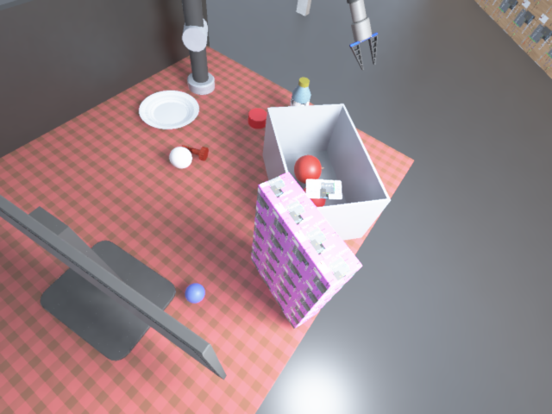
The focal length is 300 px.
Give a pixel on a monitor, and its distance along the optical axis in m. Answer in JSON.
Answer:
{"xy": [96, 306], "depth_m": 0.586}

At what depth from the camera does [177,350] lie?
570 millimetres

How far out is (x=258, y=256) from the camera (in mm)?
617

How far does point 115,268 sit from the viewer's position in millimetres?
630

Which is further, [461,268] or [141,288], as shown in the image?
[461,268]

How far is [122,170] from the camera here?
2.557 ft

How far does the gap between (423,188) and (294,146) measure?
139.6 centimetres

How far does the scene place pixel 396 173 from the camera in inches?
34.68

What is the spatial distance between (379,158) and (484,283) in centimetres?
120.5

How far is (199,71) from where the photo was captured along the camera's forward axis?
0.92 metres

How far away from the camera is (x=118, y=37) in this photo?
2.736 feet

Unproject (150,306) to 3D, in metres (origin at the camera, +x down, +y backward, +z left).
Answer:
(0.066, -0.197, 0.084)

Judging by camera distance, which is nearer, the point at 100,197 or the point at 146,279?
the point at 146,279

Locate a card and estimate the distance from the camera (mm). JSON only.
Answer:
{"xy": [323, 189], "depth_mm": 726}

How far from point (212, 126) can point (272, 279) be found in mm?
530

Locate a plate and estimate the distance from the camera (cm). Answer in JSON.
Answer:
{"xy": [169, 109], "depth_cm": 91.4}

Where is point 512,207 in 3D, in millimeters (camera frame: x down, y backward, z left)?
(3, -1914, -1533)

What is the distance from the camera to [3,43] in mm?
638

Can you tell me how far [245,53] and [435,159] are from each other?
174.4cm

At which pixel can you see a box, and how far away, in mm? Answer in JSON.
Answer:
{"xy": [297, 250], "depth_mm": 415}

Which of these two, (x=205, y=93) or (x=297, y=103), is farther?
(x=205, y=93)
